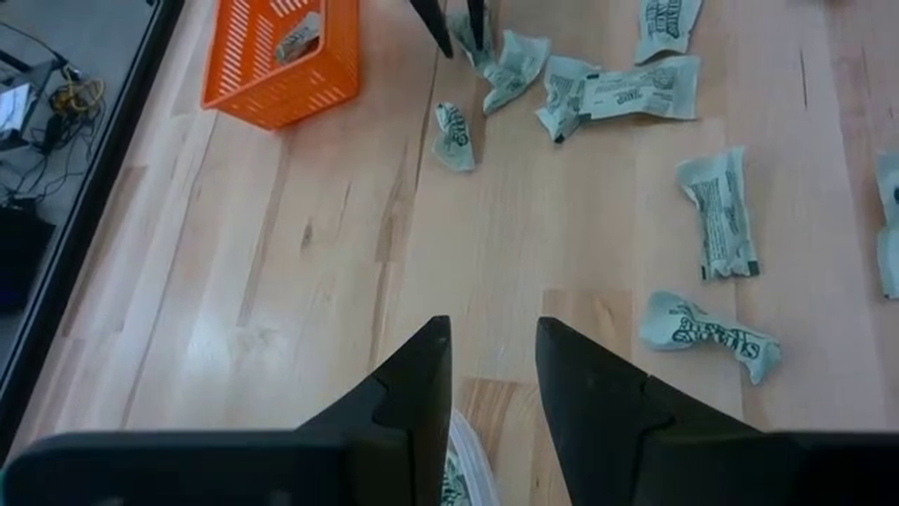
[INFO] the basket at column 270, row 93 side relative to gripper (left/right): left
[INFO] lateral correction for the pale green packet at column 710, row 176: 11.3 cm to the right
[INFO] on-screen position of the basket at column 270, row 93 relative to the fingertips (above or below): above
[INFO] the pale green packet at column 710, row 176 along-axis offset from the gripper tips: 12.2 cm
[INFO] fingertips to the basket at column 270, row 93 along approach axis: 25.0 cm
